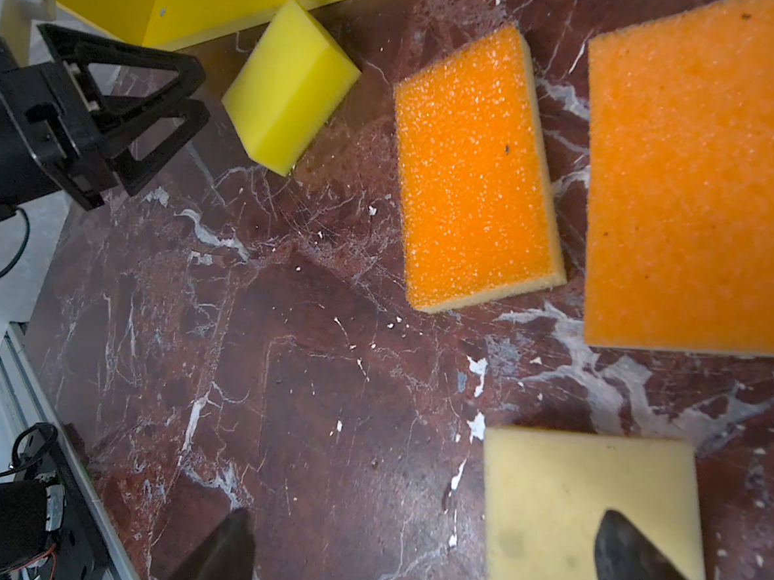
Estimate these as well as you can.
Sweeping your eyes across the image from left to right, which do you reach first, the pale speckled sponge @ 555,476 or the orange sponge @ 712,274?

the pale speckled sponge

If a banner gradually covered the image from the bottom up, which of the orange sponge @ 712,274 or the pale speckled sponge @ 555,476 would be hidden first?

the pale speckled sponge

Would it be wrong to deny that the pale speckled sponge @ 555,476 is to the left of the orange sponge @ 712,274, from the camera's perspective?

yes

